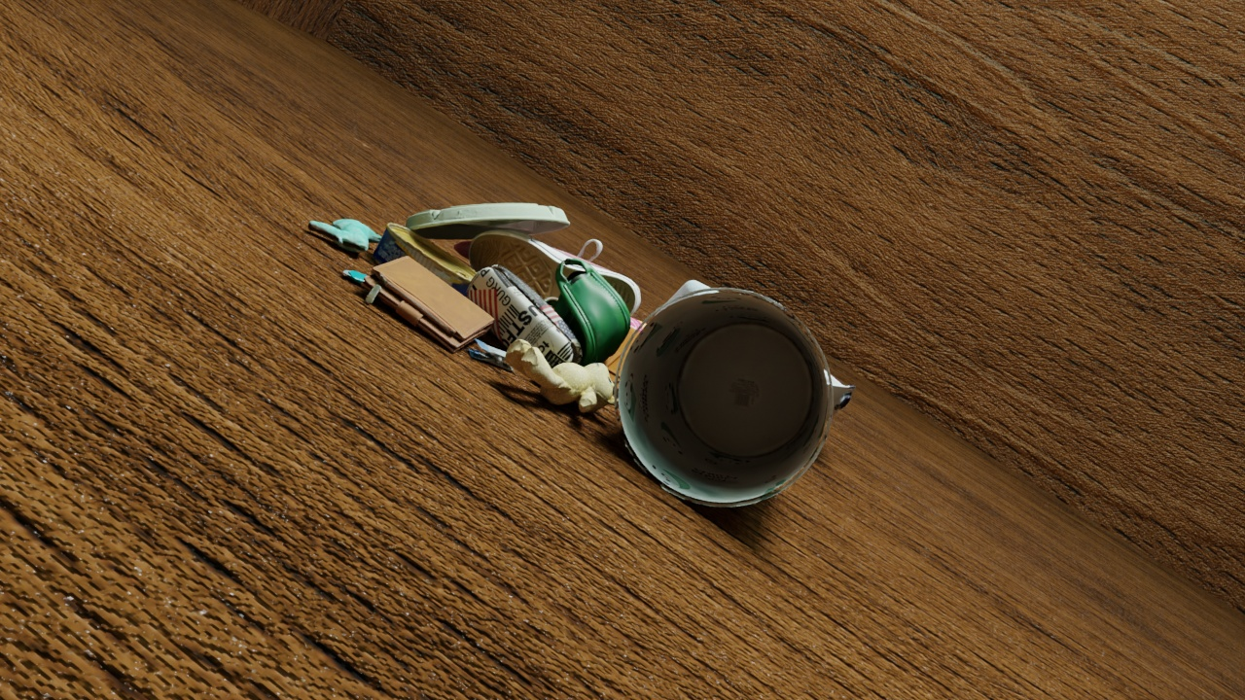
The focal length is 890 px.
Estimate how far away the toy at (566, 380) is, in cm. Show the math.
Endpoints: (505, 360), (613, 392)
Actual span ≈ 12.5 cm
Span in the image = sqrt((613 - 505)^2 + (392 - 360)^2) = 113 px
Depth = focal length * actual span / span in the image = 890 * 12.5 / 113 = 98.5 cm
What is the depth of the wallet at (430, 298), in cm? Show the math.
Endpoints: (372, 269), (483, 334)
Actual span ≈ 14.6 cm
Span in the image = sqrt((483 - 372)^2 + (334 - 269)^2) = 129 px
Depth = focal length * actual span / span in the image = 890 * 14.6 / 129 = 100.7 cm
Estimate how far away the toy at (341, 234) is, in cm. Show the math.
Endpoints: (312, 220), (363, 251)
Actual span ≈ 7.5 cm
Span in the image = sqrt((363 - 312)^2 + (251 - 220)^2) = 60 px
Depth = focal length * actual span / span in the image = 890 * 7.5 / 60 = 111.2 cm
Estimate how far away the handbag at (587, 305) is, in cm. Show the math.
Endpoints: (566, 258), (612, 355)
Actual span ≈ 13.3 cm
Span in the image = sqrt((612 - 566)^2 + (355 - 258)^2) = 107 px
Depth = focal length * actual span / span in the image = 890 * 13.3 / 107 = 110.6 cm
